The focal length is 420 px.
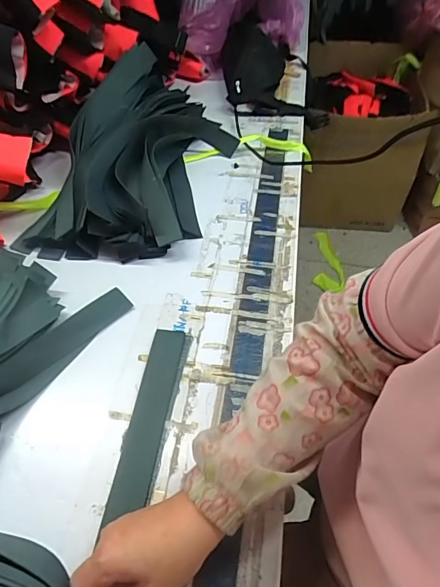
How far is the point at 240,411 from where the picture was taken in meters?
0.371

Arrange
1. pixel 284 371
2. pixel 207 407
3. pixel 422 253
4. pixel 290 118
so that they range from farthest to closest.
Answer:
1. pixel 290 118
2. pixel 207 407
3. pixel 284 371
4. pixel 422 253

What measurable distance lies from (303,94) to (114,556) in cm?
97.2

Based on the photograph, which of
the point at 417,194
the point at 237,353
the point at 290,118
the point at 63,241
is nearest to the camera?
the point at 237,353

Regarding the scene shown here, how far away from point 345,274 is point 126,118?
108.3 cm

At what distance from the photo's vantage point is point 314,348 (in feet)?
1.197

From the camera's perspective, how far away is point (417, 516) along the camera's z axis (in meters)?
0.270

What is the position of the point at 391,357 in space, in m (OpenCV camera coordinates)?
(0.137, 0.053, 0.349)

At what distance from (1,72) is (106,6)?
0.731 ft

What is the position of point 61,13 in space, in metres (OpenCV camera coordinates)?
(-0.254, -0.441, 0.686)

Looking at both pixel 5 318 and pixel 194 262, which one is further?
pixel 194 262

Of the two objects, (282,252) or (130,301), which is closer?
(130,301)

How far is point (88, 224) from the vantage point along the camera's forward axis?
23.37 inches

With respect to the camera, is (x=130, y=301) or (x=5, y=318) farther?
(x=130, y=301)

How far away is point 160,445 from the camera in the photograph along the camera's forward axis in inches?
17.76

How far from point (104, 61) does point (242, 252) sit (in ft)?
1.554

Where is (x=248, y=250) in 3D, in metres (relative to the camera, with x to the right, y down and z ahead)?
(0.041, -0.063, 0.653)

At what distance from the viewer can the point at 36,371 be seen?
49.1 centimetres

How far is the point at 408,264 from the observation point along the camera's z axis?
1.048 ft

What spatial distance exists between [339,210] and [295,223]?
1.040 m

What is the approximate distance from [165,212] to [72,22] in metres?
0.375

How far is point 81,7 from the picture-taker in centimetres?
70.4

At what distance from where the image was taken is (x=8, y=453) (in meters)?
0.434
